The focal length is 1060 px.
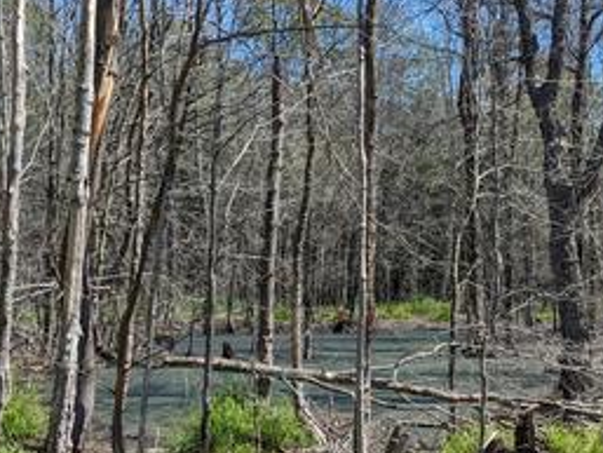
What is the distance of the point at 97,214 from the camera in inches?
288

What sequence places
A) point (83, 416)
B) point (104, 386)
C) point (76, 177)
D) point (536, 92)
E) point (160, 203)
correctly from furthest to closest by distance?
point (104, 386) > point (536, 92) > point (83, 416) > point (76, 177) > point (160, 203)

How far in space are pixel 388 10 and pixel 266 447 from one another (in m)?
3.82

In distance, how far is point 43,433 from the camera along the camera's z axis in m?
8.88

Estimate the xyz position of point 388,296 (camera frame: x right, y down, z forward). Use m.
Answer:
(3.16, 2.55, 38.57)

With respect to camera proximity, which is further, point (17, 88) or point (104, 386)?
point (104, 386)

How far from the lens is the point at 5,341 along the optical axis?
23.5ft

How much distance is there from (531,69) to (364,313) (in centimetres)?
881

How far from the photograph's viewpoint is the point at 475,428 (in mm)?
7953

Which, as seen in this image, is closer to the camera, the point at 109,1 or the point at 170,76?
the point at 109,1

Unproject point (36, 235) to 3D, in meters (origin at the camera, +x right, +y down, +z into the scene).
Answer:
(-5.03, 0.17, 20.34)

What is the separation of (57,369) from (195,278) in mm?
12619

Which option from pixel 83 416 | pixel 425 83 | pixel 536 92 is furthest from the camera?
pixel 425 83

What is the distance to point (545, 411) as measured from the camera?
8280 mm

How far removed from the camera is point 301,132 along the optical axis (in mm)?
13941

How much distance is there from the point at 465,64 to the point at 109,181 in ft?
8.74

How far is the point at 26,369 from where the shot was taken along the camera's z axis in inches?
475

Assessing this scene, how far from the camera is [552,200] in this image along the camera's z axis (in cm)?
1133

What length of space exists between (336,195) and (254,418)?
1151 cm

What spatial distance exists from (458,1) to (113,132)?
121 inches

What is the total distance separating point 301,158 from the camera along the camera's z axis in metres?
18.2

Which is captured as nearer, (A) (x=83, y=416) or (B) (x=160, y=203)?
(B) (x=160, y=203)

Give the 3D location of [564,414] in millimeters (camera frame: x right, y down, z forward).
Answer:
(2063, 1471, 8316)
